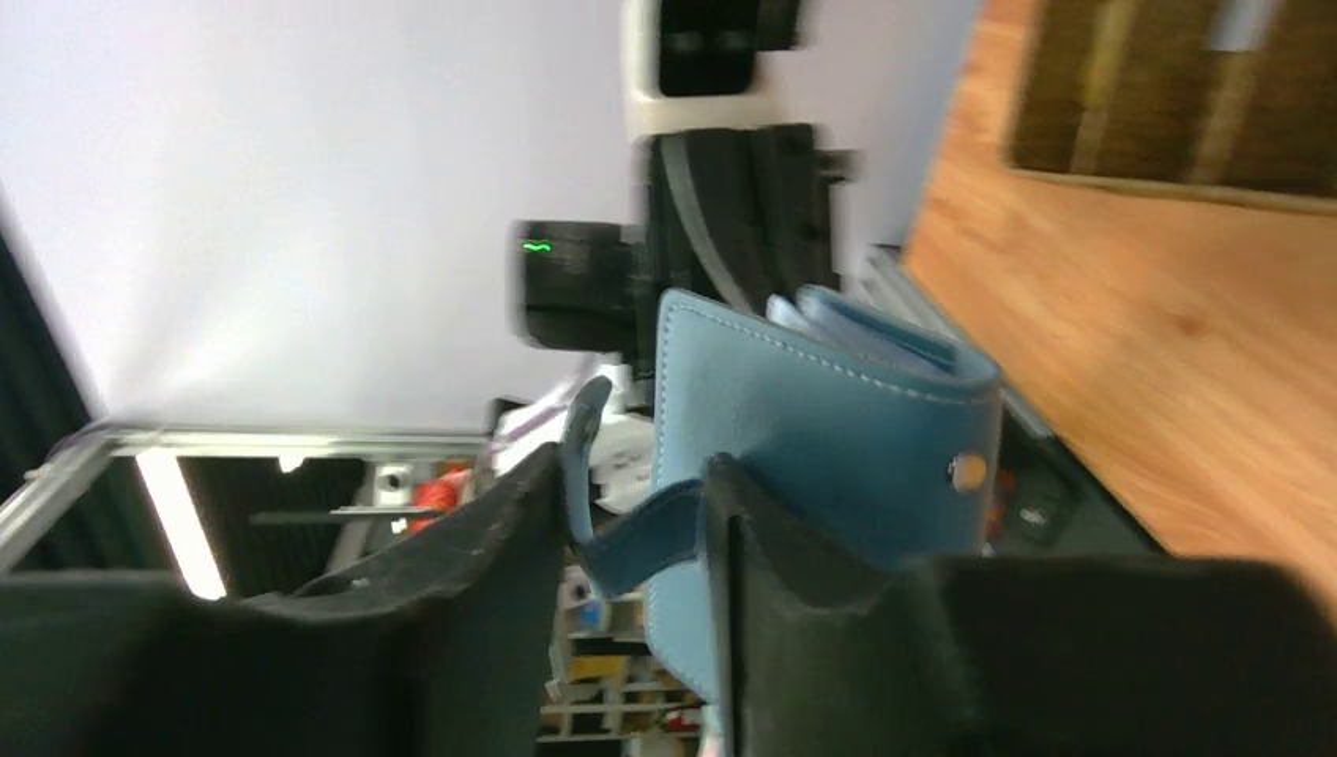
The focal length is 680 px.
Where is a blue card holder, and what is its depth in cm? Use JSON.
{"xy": [852, 406], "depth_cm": 10.9}
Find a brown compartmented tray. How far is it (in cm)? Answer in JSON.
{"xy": [1158, 117], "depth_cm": 37.6}
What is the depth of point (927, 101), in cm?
69.1
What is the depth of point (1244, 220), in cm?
35.3
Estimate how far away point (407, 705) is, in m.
0.06
